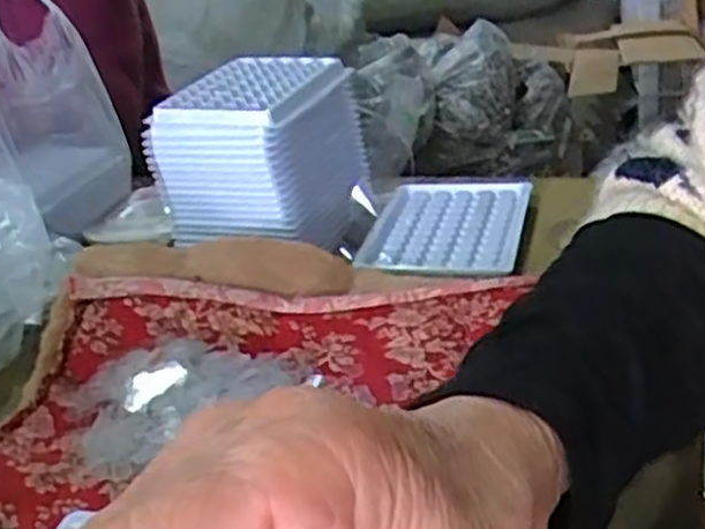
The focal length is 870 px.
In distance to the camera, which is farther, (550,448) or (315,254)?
(315,254)

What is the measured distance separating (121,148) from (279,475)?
2.028ft

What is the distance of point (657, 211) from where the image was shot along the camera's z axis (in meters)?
0.320

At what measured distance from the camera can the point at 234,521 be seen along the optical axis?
0.454 feet

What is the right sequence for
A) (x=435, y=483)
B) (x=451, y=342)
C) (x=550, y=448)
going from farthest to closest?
(x=451, y=342) → (x=550, y=448) → (x=435, y=483)

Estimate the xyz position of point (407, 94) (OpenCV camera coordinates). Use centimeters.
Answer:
(10.7, -33.1, 169.6)

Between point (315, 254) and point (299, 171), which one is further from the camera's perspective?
point (299, 171)

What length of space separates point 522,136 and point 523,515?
65.04 inches

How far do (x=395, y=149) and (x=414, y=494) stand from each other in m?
1.470

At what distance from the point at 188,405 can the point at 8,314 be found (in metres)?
0.125

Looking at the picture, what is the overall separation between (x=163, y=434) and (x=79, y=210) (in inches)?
12.26

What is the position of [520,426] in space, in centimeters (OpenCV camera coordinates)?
(4.0, 3.8, 20.6)

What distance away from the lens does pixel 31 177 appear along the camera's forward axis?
0.639 meters

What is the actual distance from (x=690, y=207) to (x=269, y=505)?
23.4cm

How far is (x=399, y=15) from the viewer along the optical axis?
2.875 metres

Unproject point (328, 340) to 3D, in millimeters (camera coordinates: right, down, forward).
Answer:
(-13, 40, 465)

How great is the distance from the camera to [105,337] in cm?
46.6

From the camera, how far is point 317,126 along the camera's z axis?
0.565m

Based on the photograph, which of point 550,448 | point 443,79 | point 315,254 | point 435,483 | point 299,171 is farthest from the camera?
point 443,79

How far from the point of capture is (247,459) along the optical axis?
0.146m

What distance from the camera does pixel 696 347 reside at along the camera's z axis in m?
0.283

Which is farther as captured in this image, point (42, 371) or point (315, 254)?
point (315, 254)

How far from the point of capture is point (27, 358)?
0.488m
